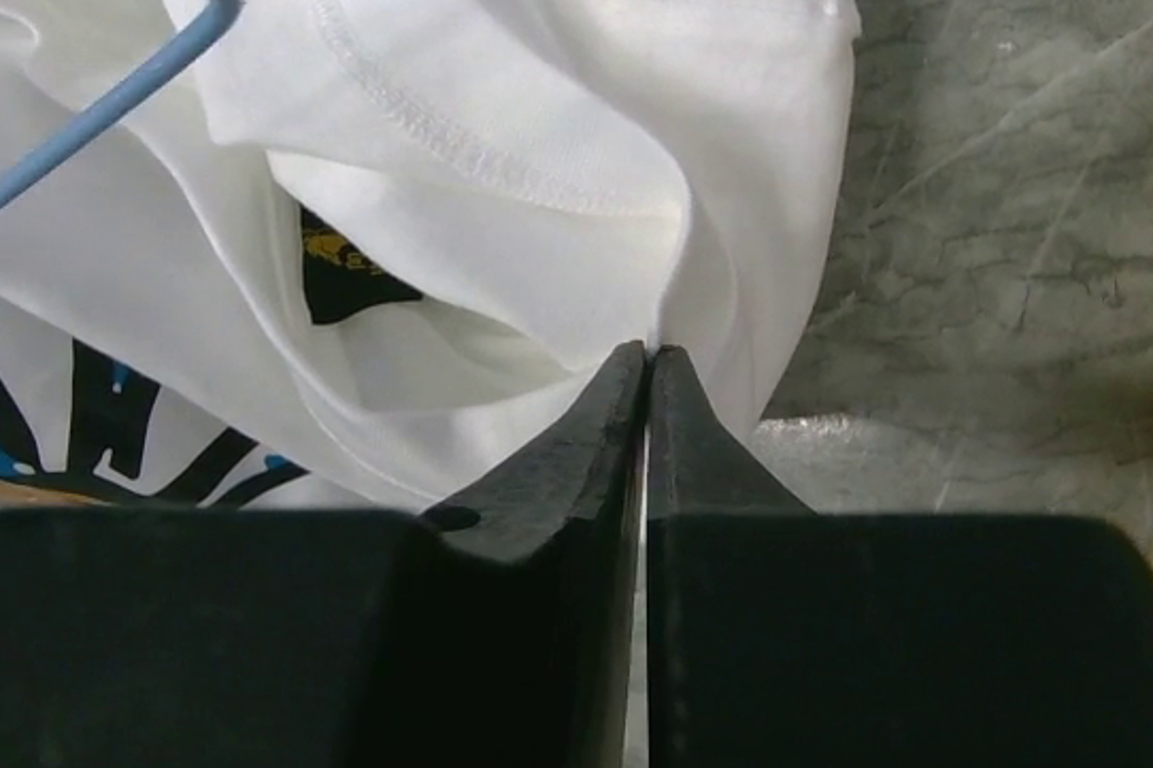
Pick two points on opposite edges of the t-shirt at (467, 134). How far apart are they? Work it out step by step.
True span: about 15.8 cm
Edges: (111, 134), (845, 134)
Apparent span = 845 - 111 = 734 px
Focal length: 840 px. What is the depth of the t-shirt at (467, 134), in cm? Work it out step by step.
Distance = focal length * true span / apparent span = 840 * 15.8 / 734 = 18.1 cm
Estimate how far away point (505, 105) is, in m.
0.158
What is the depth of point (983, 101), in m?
0.190
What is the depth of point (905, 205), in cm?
19.8
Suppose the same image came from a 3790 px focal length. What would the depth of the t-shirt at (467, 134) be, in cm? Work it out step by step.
Distance = focal length * true span / apparent span = 3790 * 15.8 / 734 = 81.6 cm
